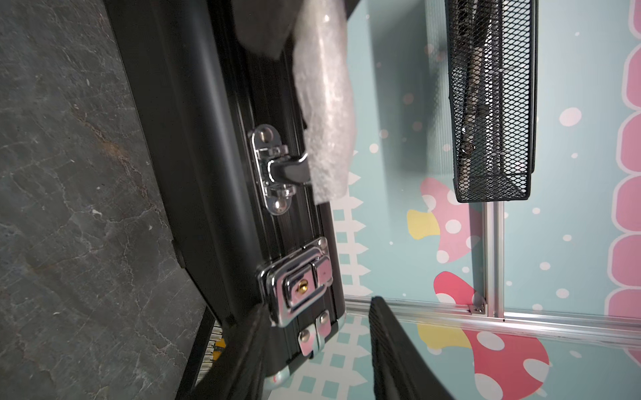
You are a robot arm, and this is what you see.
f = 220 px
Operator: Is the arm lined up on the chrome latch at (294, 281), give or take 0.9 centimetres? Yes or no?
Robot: no
